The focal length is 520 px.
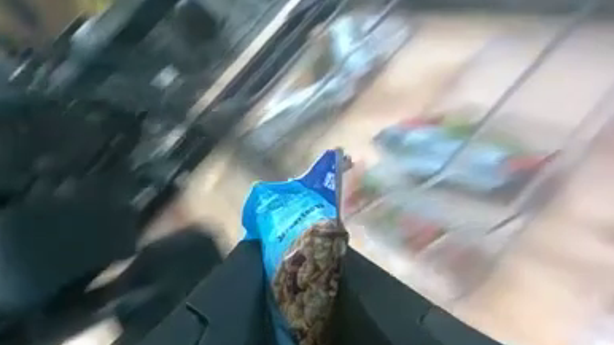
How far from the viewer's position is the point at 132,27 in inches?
50.37

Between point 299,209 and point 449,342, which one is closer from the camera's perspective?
point 449,342

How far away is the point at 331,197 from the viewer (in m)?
0.103

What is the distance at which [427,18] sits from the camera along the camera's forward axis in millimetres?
556

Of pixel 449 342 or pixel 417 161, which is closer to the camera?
pixel 449 342

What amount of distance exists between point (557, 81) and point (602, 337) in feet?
0.630

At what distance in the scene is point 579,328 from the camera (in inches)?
10.70

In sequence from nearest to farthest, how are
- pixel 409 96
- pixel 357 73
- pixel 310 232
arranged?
pixel 310 232 → pixel 409 96 → pixel 357 73

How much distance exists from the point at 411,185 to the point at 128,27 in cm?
107.9

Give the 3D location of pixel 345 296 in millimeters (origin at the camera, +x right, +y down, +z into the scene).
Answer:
(6, 20, 84)

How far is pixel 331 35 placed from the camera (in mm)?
672

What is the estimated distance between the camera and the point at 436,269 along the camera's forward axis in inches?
13.56

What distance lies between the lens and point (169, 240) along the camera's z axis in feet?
0.883

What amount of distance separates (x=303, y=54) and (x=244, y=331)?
0.644 meters

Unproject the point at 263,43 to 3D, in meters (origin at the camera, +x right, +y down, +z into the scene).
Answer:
(-0.069, -0.197, 0.789)

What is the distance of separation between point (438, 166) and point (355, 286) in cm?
33.4

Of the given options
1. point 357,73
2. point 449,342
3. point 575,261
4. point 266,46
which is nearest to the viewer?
point 449,342

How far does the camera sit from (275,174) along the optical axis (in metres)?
0.546

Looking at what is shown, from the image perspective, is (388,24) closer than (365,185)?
No

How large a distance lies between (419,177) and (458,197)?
0.147 ft

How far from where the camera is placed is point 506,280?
0.311 meters

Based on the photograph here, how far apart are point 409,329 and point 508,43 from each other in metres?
0.427

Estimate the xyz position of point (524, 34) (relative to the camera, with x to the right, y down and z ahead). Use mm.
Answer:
(173, -112, 443)
